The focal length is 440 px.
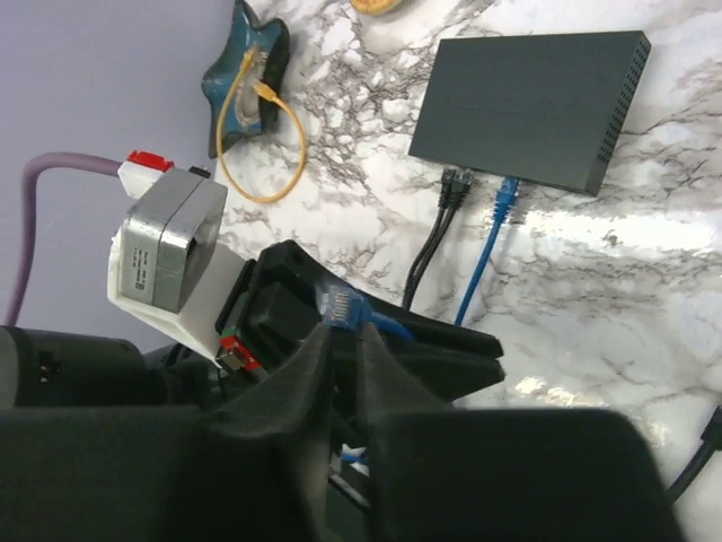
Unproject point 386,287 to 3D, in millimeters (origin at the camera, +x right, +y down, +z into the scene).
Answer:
(22, 14, 437)

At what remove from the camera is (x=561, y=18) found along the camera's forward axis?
1.060 feet

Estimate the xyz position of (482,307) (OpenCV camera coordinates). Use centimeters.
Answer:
(9.6, 2.8, 36.0)

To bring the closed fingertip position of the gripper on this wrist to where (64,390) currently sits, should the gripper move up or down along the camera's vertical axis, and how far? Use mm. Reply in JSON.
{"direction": "down", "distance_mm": 28}

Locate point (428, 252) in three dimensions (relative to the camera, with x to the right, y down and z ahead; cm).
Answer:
(5.7, -1.9, 39.3)

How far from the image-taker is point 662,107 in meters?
0.275

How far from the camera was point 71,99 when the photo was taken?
594 mm

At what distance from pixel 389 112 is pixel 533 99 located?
169mm

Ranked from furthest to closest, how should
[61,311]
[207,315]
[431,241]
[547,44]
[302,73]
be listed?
[61,311] > [302,73] > [431,241] > [547,44] > [207,315]

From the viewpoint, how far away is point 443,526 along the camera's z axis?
28 millimetres

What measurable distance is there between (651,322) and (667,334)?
1.1 cm

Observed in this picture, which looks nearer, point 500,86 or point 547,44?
point 547,44

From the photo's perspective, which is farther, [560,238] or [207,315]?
[560,238]

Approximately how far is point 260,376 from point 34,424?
15.9cm

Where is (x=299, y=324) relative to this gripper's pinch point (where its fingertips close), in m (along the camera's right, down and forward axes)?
(-0.021, 0.002, 0.038)

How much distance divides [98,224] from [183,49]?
0.296 m

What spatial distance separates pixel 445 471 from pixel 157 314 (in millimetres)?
162

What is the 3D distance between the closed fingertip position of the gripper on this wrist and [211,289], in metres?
0.075

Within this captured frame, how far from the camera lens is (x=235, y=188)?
0.670 meters

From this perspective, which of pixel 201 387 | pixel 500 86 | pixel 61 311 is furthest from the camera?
pixel 61 311

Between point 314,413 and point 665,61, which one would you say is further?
point 665,61

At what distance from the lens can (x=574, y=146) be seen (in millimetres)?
288

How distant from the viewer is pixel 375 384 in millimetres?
90

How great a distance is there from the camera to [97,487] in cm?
3.0

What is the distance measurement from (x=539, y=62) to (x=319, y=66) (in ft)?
0.990

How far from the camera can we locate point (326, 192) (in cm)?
51.0

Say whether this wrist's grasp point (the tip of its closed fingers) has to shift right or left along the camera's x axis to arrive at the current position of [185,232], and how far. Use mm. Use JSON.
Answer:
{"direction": "left", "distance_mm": 54}
